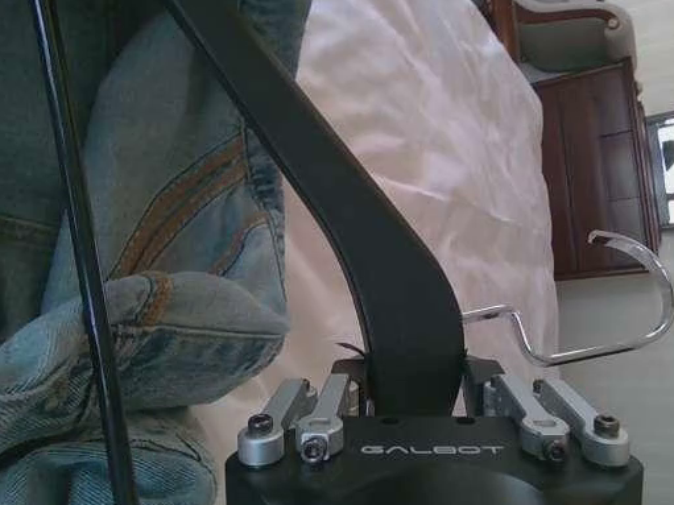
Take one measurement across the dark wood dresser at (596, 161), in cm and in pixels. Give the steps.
Real span ≈ 112.5 cm
Edge pixels: (586, 71), (609, 274)
Span in the image = √((609 − 586)² + (274 − 71)²) = 204 px
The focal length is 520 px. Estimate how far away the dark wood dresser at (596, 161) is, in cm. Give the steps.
Distance = focal length × real span ÷ span in the image = 520 × 112.5 ÷ 204 = 286.8 cm
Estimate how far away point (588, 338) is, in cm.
324.8
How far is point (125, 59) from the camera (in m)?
0.297
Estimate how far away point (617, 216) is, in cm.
273.5
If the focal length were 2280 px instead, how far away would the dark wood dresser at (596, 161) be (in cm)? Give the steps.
Distance = focal length × real span ÷ span in the image = 2280 × 112.5 ÷ 204 = 1257.4 cm
